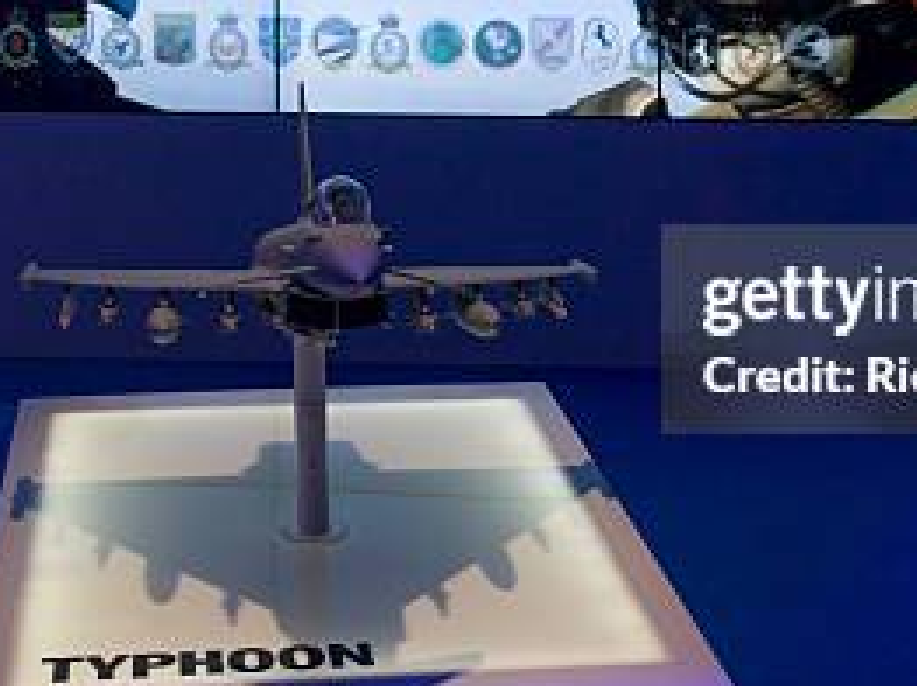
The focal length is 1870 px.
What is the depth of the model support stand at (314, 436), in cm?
269.9
